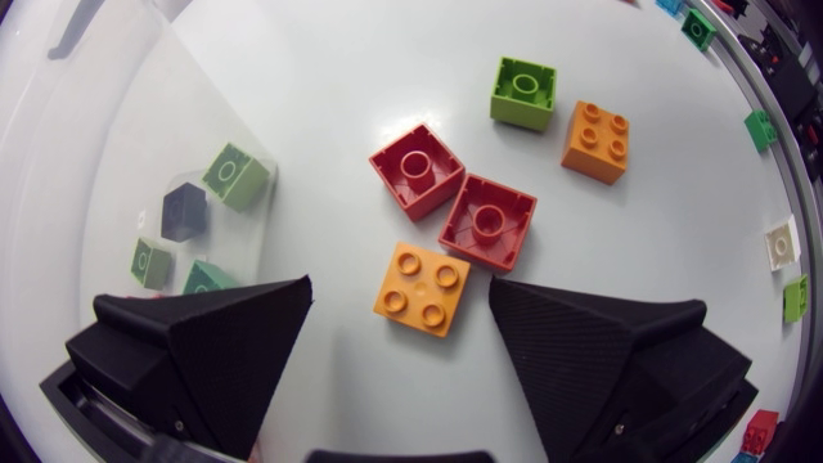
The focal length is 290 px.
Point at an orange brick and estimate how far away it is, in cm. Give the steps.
Location: (421, 290)
Endpoints: (409, 326), (434, 252)
Size in pixels = √((434 - 409)² + (326 - 252)²) = 78 px
Physical size ≈ 3.1 cm
Depth = focal length × physical size / size in pixels = 290 × 3.1 / 78 = 11.5 cm
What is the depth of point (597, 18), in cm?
15.9
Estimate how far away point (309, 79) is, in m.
0.193
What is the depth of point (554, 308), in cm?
6.1
